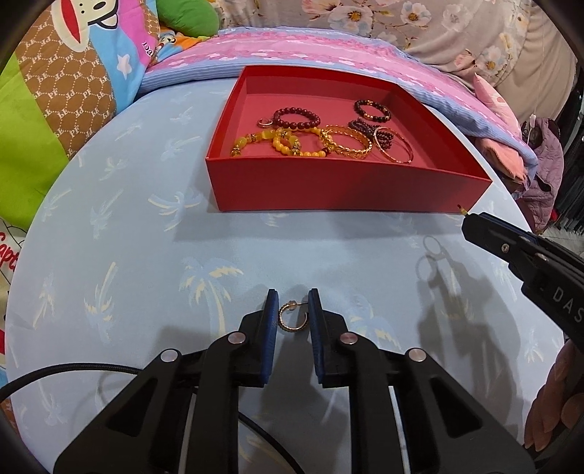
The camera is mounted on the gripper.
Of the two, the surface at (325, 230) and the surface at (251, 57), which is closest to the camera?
the surface at (325, 230)

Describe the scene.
A black gripper reaches over a pale, faintly patterned surface, with a small ring between its jaws. Behind it is an open red box holding bracelets and bangles. Colourful fabrics lie around the back, and a hand is visible at the right edge.

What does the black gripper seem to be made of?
Probably plastic

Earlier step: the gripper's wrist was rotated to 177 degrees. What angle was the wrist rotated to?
177 degrees

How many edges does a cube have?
12 edges

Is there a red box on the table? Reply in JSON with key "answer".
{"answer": "yes"}

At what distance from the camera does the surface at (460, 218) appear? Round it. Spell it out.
eighteen centimetres

